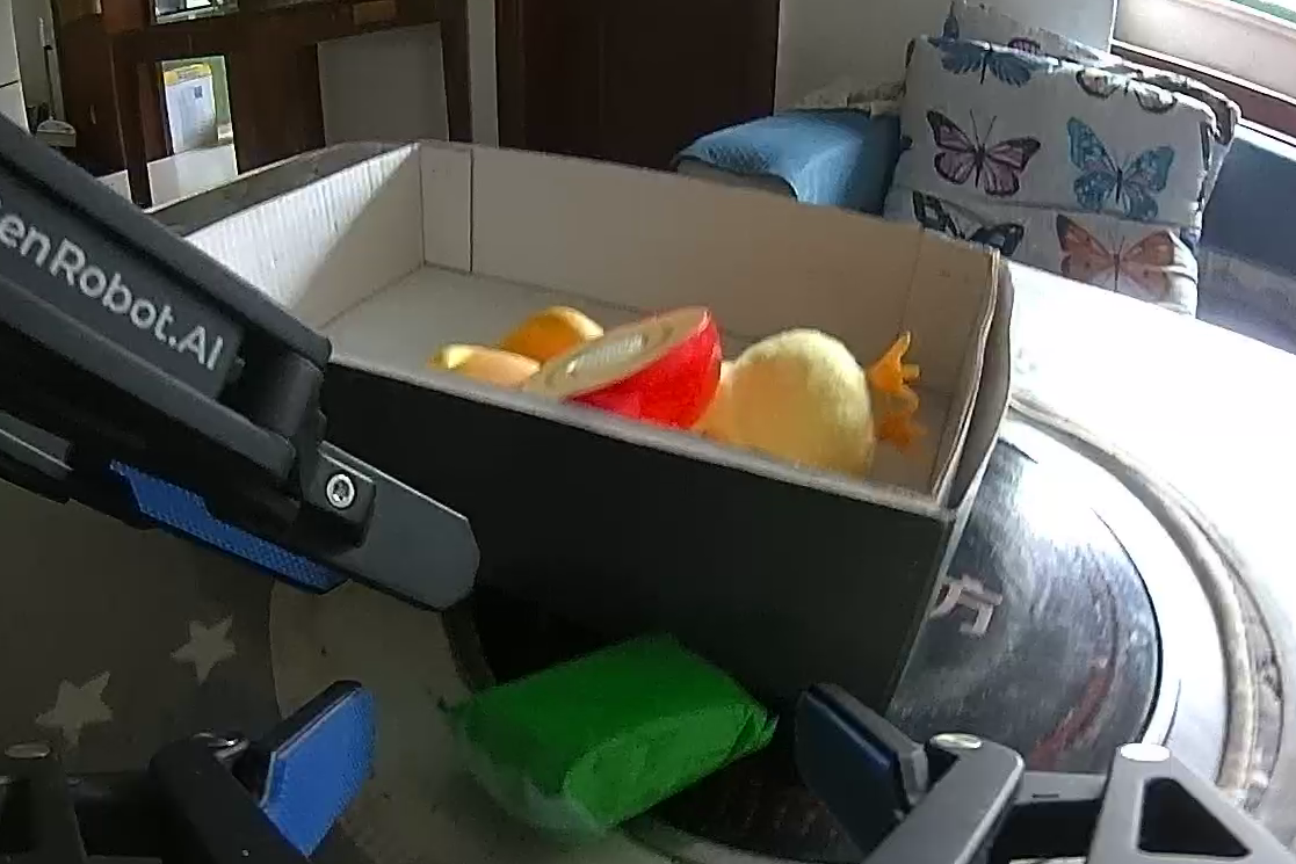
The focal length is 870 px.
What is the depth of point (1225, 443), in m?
0.307
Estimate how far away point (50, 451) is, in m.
0.140
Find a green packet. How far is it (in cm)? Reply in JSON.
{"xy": [581, 745], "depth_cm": 16.3}
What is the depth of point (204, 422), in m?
0.084
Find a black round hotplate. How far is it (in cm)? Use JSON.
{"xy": [1039, 639], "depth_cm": 22.3}
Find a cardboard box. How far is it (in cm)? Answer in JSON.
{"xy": [794, 576], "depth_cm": 18.3}
